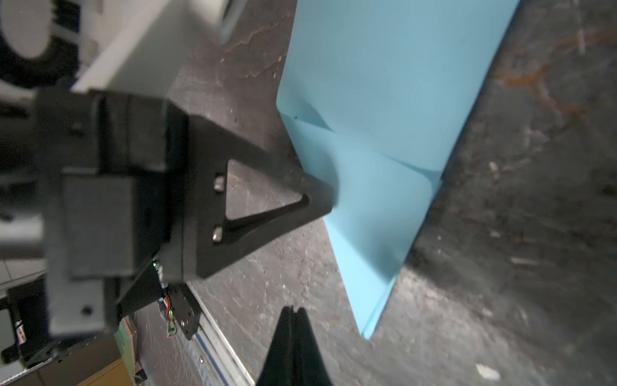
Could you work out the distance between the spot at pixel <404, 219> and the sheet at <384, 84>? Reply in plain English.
Straight line: 61 mm.
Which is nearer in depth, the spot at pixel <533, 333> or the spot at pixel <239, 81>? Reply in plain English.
The spot at pixel <533, 333> is nearer.
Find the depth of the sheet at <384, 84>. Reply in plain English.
Maybe 102 mm.
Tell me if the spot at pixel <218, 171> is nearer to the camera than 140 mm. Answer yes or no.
Yes.
